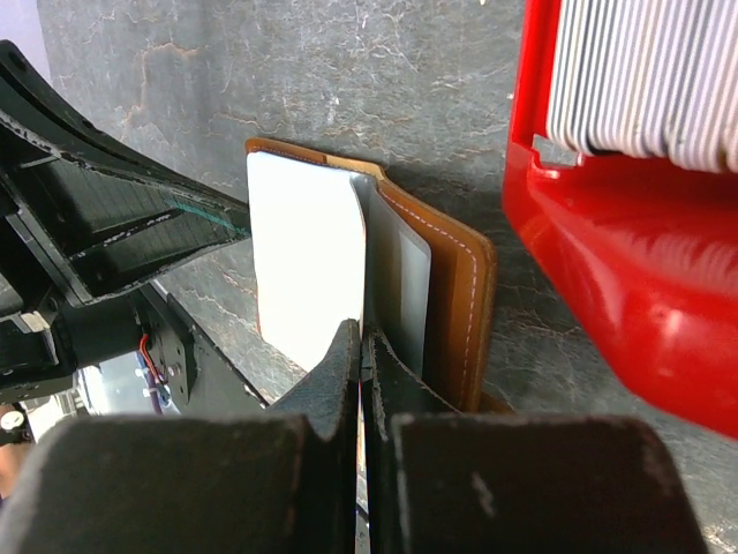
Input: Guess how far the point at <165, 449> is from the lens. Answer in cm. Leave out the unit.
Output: 3.3
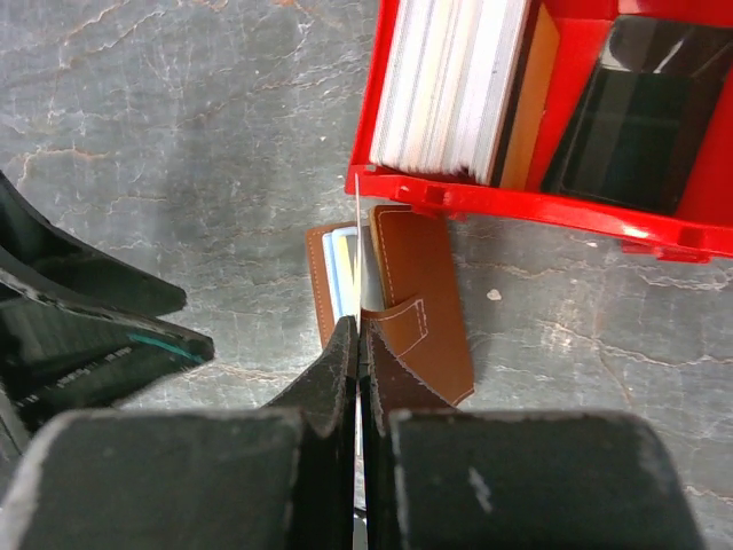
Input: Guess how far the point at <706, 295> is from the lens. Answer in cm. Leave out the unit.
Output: 21.7
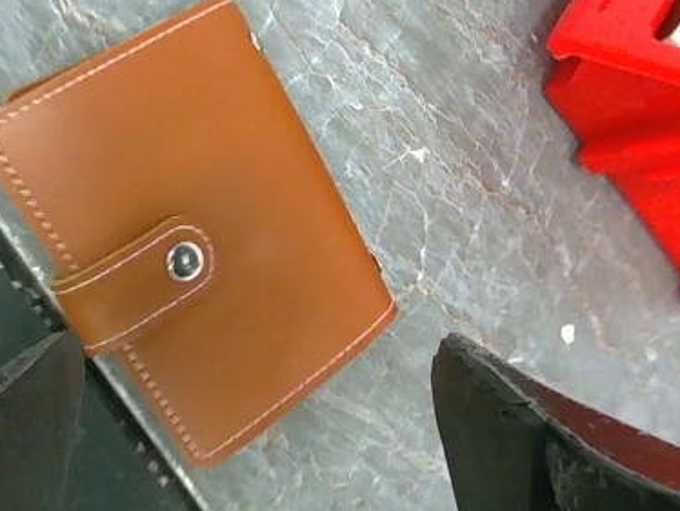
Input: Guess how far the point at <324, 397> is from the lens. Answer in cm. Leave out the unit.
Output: 21.9
